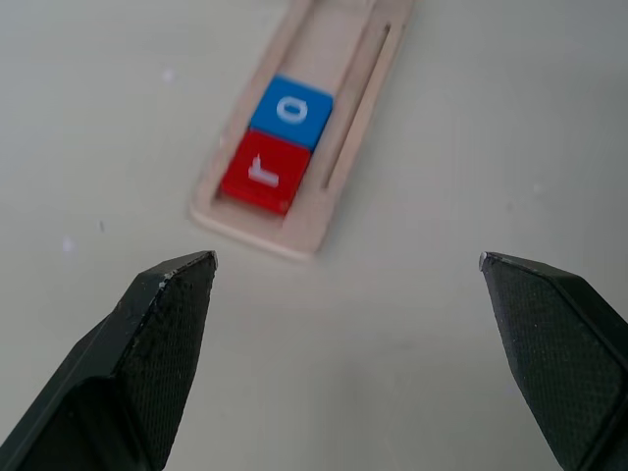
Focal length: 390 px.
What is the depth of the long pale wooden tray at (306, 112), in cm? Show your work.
Real size ≈ 6.1 cm
Edge pixels: (247, 88), (363, 135)
Apparent size = √((363 − 247)² + (135 − 88)²) = 125 px
Distance from the camera = focal length × real size ÷ apparent size = 390 × 6.1 ÷ 125 = 19.0 cm
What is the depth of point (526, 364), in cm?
8.1
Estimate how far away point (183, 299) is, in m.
0.078
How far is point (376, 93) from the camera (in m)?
0.185
